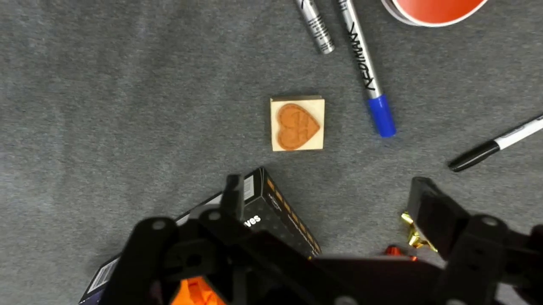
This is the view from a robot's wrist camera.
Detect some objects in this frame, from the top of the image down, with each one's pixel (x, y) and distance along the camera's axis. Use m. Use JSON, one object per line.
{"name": "silver marker", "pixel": [328, 46], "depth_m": 0.285}
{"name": "blue marker", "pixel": [379, 107], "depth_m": 0.308}
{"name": "wooden heart stamp", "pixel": [298, 126], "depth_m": 0.306}
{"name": "black marker", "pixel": [481, 152], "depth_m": 0.345}

